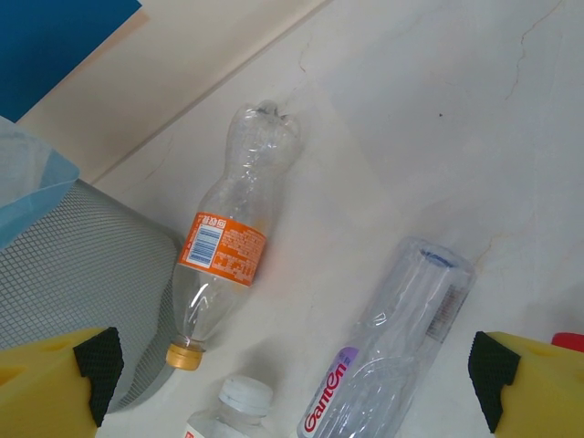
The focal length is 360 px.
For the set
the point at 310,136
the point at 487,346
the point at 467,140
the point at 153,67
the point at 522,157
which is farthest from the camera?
the point at 153,67

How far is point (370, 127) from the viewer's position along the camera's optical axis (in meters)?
0.350

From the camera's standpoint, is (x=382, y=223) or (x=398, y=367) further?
(x=382, y=223)

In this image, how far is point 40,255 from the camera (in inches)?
9.24

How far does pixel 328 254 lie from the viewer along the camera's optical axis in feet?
1.051

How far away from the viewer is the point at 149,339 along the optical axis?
32.0 cm

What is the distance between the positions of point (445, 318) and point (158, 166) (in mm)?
418

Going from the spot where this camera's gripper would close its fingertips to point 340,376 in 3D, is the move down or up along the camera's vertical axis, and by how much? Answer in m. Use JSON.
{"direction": "down", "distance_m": 0.066}

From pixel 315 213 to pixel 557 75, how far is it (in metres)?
0.226

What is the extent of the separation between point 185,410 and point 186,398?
1.0 cm

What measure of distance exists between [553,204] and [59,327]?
14.04 inches

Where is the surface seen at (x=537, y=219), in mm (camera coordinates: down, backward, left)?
(0, -249, -174)

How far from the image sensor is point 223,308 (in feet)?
1.044

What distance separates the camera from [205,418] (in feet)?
0.911

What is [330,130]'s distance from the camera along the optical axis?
374 mm

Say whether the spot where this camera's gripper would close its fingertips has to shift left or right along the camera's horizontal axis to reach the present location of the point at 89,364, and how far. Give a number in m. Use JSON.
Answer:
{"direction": "left", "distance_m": 0.047}

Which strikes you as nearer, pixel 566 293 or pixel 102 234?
pixel 566 293

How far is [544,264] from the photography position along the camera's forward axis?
0.238 metres

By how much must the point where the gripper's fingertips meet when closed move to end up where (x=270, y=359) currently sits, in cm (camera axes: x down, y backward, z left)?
(8.8, -21.5, 1.8)

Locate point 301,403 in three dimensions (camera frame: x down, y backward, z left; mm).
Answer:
(146, -282, -9)

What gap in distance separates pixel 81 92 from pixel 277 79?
0.901 feet

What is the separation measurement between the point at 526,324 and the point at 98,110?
564 mm

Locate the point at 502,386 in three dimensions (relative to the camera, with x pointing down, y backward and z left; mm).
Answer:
(38, -81, -49)

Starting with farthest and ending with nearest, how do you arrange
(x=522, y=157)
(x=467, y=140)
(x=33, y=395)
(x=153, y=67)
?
1. (x=153, y=67)
2. (x=467, y=140)
3. (x=522, y=157)
4. (x=33, y=395)

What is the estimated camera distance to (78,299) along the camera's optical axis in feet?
0.855

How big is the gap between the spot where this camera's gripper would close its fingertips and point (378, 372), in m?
0.149
